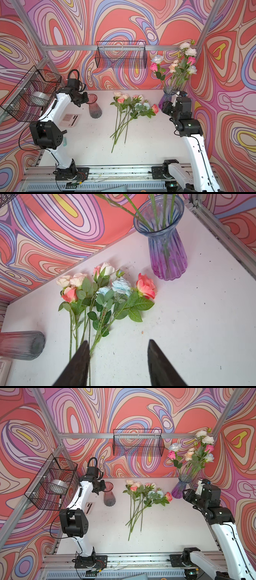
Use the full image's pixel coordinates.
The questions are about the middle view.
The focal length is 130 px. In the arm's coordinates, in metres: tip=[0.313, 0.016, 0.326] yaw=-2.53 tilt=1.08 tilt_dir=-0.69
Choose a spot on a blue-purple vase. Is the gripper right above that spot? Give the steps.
Blue-purple vase: at (166, 247)
Going straight down, the gripper lands at: (168, 354)
Offset right in the picture ≈ 0.056 m
Offset up in the picture ≈ 0.204 m
Picture right, in the arm's axes = (cos(yaw), sin(yaw)) = (cos(-2.53), sin(-2.53)) = (-0.819, -0.574)
Picture up, in the arm's axes = (-sin(yaw), cos(yaw)) = (0.574, -0.819)
Move = offset right · picture right + offset up · picture up = 0.056 · (-0.819, -0.574) + 0.204 · (0.574, -0.819) = (0.071, -0.199) m
Target = tip + move = (0.313, 0.016) + (0.071, -0.199) = (0.384, -0.183) m
Length of the move = √(0.071² + (-0.199)²) = 0.211 m
Lined up (within 0.02 m)? 0.211 ≥ 0.02, so no
